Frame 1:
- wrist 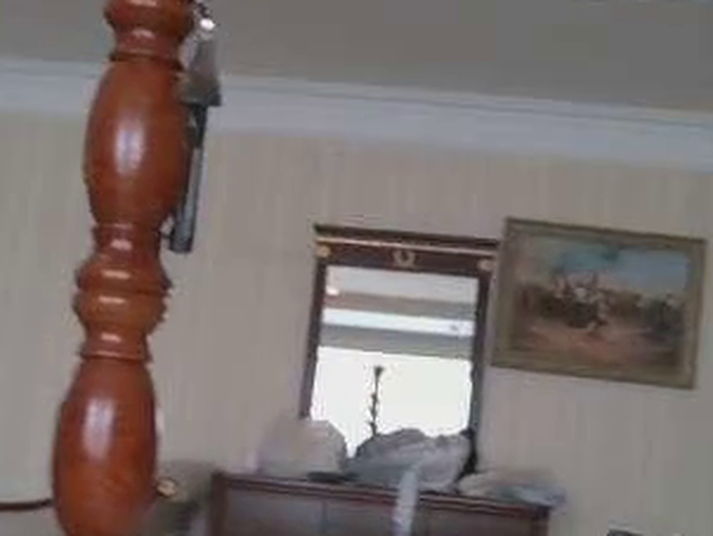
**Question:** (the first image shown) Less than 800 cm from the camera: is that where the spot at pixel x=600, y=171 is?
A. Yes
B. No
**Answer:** A

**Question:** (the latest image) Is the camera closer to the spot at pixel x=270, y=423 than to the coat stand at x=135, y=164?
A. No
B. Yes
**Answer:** A

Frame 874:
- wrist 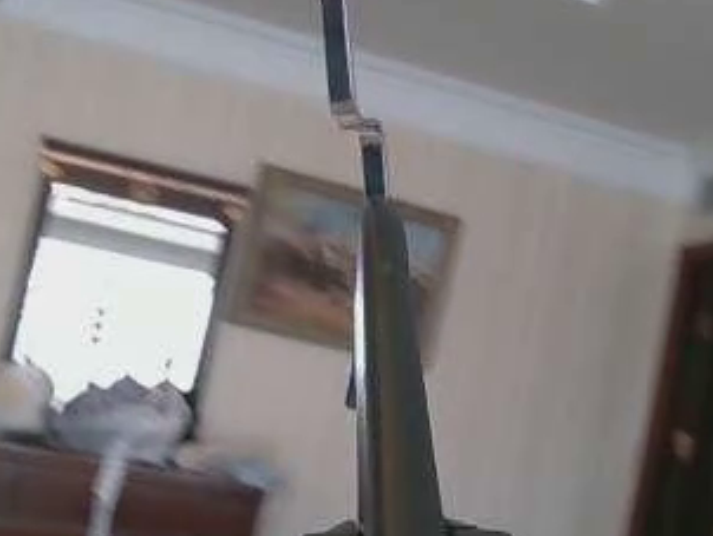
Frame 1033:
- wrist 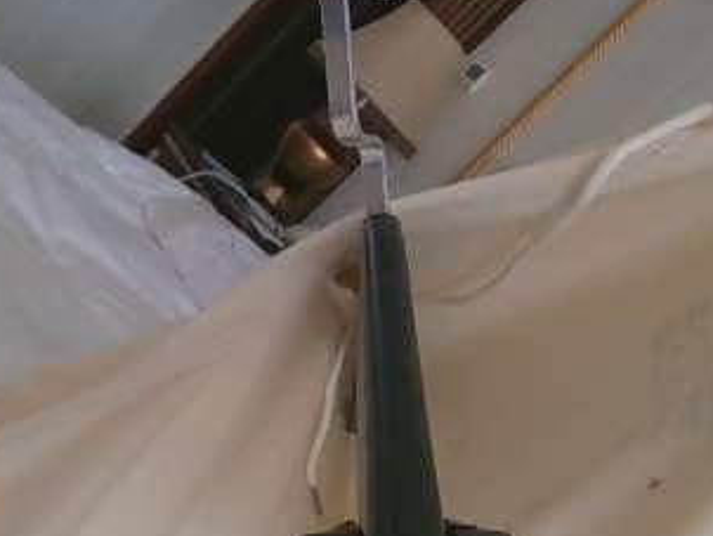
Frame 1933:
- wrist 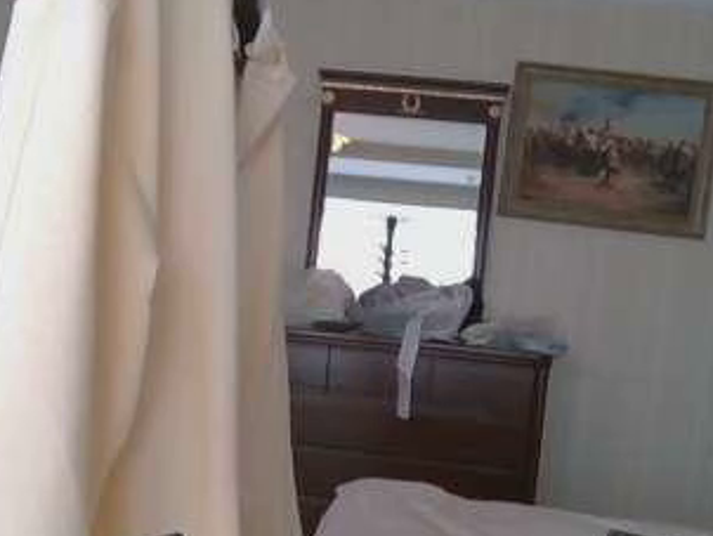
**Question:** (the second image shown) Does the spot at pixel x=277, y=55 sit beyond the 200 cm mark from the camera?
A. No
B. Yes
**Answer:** B

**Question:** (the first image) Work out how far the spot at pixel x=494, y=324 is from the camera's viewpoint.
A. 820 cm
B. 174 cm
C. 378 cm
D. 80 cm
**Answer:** C

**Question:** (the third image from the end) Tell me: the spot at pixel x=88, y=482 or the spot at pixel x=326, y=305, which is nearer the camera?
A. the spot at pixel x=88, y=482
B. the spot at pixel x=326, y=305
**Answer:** A

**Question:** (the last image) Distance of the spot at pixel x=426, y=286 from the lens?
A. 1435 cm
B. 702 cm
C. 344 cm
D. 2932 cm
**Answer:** C

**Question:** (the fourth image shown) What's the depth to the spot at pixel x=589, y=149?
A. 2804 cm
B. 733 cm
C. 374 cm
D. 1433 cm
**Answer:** C

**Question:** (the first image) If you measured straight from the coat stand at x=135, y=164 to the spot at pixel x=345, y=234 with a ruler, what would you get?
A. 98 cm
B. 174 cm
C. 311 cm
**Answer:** C

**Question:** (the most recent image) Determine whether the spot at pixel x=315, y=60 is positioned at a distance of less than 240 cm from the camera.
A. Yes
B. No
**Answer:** B

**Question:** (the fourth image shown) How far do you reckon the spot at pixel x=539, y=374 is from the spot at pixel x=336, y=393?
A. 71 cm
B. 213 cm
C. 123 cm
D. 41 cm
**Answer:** A

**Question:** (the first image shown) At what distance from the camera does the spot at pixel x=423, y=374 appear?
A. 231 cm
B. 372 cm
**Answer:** B

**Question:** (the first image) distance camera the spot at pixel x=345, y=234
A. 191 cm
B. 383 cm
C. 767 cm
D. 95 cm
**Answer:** B

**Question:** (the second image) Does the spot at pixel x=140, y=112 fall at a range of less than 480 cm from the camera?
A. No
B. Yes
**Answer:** B

